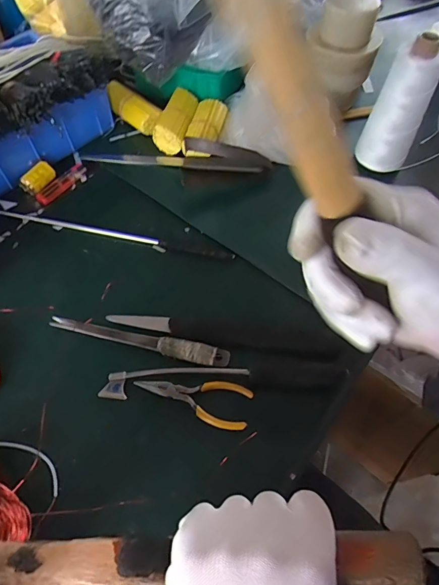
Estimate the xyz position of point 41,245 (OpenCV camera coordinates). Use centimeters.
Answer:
(-23.7, -6.3, 52.8)

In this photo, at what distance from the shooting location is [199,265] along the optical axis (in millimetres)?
500

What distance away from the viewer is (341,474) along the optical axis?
3.450ft

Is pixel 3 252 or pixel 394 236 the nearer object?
pixel 394 236

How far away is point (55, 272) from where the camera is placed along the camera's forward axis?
19.84 inches

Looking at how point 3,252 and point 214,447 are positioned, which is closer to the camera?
point 214,447

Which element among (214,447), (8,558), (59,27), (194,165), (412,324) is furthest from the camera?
(59,27)

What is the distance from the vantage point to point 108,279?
0.50 meters

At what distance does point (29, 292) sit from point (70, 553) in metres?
0.32

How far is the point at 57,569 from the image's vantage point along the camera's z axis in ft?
0.78

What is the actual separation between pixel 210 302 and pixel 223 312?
0.02 meters

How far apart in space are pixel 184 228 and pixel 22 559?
0.40 m

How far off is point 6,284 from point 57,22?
1.547ft

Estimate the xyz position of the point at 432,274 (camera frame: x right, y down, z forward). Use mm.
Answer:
(104, -9, 193)

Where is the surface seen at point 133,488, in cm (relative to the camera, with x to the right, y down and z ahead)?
(-8.1, 18.5, 37.0)

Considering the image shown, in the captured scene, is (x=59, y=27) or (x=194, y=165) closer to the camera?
(x=194, y=165)

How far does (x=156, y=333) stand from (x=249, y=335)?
106 millimetres

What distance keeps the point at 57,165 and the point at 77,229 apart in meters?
0.14

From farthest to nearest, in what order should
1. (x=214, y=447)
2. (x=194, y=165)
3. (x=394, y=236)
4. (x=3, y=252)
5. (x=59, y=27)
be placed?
(x=59, y=27)
(x=194, y=165)
(x=3, y=252)
(x=214, y=447)
(x=394, y=236)

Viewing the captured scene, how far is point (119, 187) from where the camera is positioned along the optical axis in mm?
584

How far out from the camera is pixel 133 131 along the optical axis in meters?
0.65

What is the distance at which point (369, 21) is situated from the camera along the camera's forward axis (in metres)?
0.59

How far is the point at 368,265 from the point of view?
189mm
